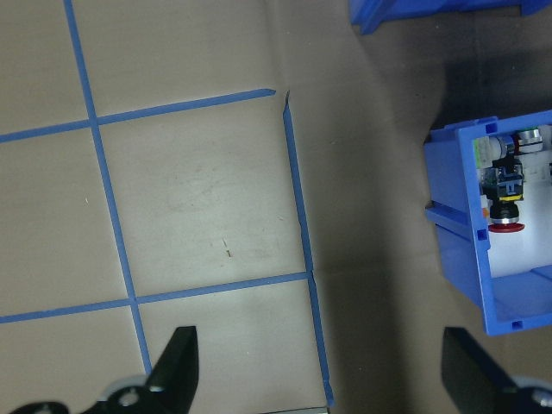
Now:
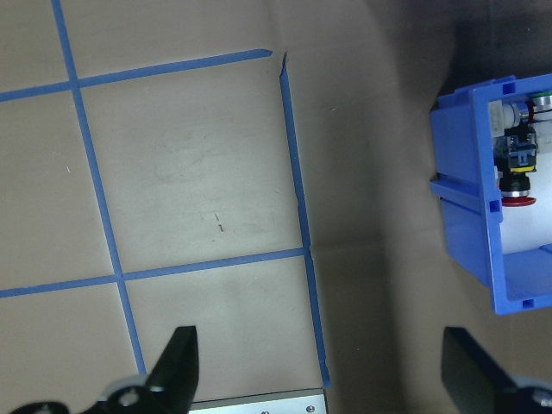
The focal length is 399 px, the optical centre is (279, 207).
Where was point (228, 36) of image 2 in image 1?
[235, 77]
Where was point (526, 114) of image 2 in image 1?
[512, 147]
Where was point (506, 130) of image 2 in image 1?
[494, 162]
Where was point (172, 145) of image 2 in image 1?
[184, 176]
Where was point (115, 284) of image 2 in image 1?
[128, 307]
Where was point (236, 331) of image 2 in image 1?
[243, 352]
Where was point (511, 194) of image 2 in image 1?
[501, 221]
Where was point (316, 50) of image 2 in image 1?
[316, 89]
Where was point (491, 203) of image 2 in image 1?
[478, 231]
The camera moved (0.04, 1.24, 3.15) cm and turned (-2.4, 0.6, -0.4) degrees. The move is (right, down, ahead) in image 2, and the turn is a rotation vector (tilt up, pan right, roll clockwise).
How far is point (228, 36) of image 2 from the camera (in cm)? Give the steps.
Same point in image 1: (235, 77)
Lens distortion: small
Corrected for the turn = (235, 77) rotated by (2.4, -0.6, 0.4) degrees = (231, 58)
Disparity in y = 58 − 36 = 22 px
Pixels from centre = 58 − 207 = -149 px
Depth = (focal length × move down − pixels from centre × move ahead) ÷ disparity = (399 × 1.24 − (-149) × 3.15) ÷ 22 = (494.76 − (-469.35)) ÷ 22 = 964.11 ÷ 22 = 43.8 cm
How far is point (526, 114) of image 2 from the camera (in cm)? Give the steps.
Same point in image 1: (512, 147)
Lens distortion: small
Corrected for the turn = (512, 147) rotated by (2.4, -0.6, 0.4) degrees = (509, 132)
Disparity in y = 132 − 114 = 18 px
Pixels from centre = 132 − 207 = -75 px
Depth = (focal length × move down − pixels from centre × move ahead) ÷ disparity = (399 × 1.24 − (-75) × 3.15) ÷ 18 = (494.76 − (-236.25)) ÷ 18 = 731.01 ÷ 18 = 40.6 cm
